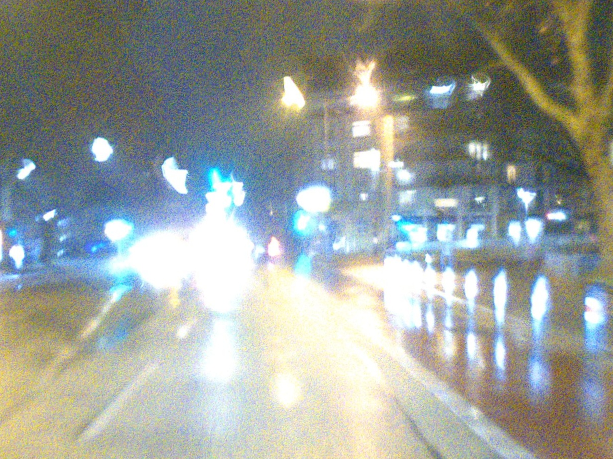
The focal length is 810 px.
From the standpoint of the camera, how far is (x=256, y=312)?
15160mm

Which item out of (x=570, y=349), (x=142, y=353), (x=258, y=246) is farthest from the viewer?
(x=258, y=246)

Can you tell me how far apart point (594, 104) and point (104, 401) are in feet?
55.2

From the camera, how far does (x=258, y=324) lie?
1283cm

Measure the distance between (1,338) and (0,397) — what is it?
4.81 meters

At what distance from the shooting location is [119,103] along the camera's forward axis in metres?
49.1

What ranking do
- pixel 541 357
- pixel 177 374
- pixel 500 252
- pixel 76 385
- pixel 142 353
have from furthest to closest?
pixel 500 252 → pixel 541 357 → pixel 142 353 → pixel 177 374 → pixel 76 385

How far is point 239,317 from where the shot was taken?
557 inches

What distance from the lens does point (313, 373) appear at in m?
8.44

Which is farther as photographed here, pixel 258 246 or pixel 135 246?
pixel 135 246

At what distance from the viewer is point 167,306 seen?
15663mm

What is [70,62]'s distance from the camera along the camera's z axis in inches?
1475

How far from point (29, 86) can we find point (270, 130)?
1651 cm

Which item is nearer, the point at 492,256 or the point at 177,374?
the point at 177,374

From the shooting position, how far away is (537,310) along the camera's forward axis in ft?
42.2

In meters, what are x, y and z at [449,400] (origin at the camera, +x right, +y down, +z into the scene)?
(1.29, 1.46, 7.22)

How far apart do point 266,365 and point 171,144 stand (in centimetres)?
5834

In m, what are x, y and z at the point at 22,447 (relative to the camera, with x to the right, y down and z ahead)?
(-2.00, 1.47, 5.64)

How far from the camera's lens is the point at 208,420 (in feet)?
21.3

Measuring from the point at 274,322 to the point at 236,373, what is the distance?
191 inches

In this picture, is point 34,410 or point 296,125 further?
point 296,125

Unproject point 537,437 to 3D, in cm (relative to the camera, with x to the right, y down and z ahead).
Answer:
(171, 146, 595)

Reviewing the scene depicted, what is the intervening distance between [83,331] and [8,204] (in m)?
45.0
